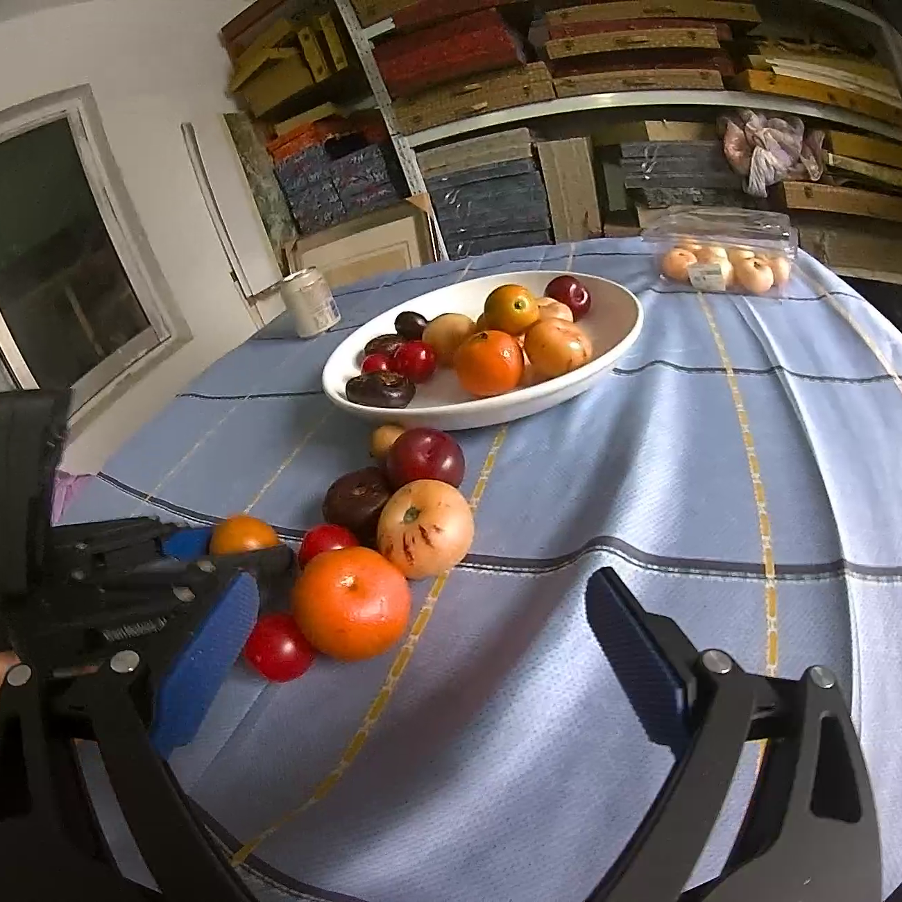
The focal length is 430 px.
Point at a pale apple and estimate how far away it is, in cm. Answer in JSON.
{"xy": [425, 529], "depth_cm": 17.6}
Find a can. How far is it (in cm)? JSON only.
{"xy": [309, 302], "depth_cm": 52.6}
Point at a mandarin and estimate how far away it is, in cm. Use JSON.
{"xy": [351, 602], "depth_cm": 15.1}
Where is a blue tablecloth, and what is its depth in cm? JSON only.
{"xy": [670, 479], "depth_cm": 18.6}
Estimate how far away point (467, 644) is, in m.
0.160
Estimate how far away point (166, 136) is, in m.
1.030
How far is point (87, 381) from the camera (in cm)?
107.3
